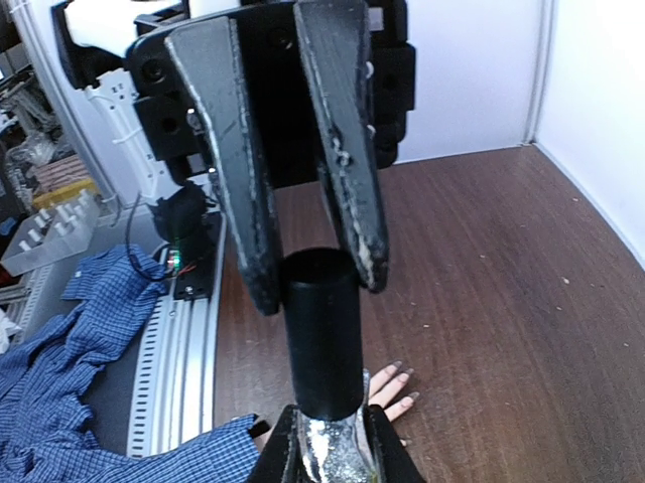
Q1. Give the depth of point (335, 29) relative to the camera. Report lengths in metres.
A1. 0.07 m from the camera.

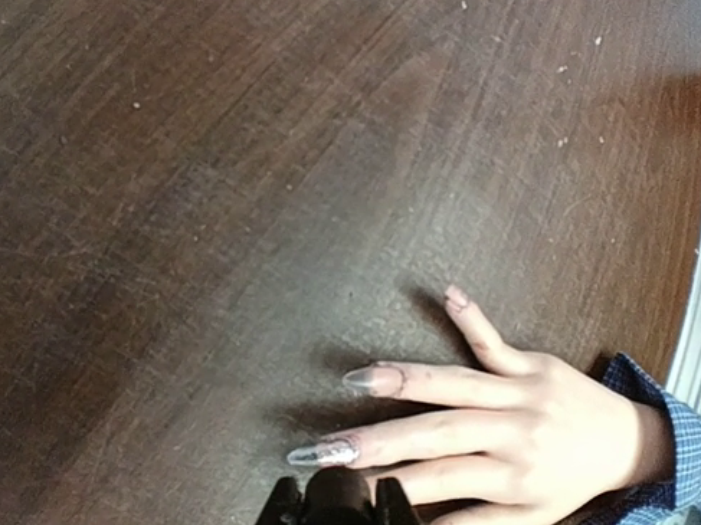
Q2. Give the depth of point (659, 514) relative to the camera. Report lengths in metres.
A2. 0.20 m from the camera.

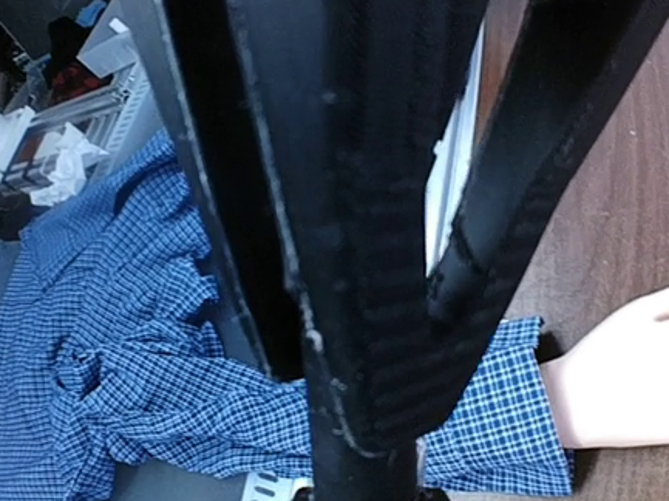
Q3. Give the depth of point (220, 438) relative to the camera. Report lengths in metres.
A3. 0.34 m from the camera.

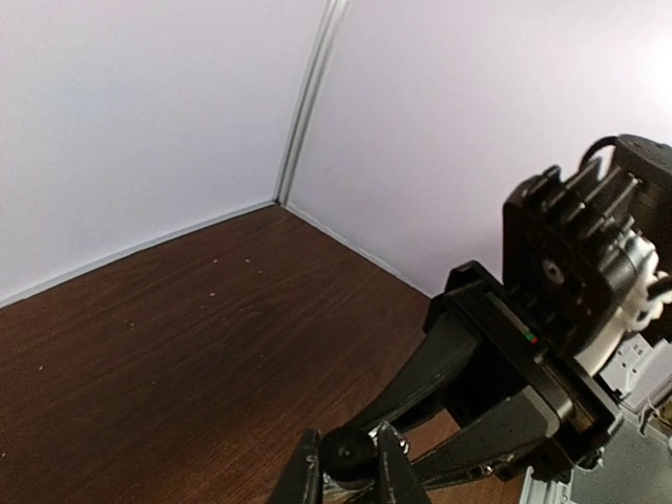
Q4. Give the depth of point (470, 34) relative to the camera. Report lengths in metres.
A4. 0.53 m from the camera.

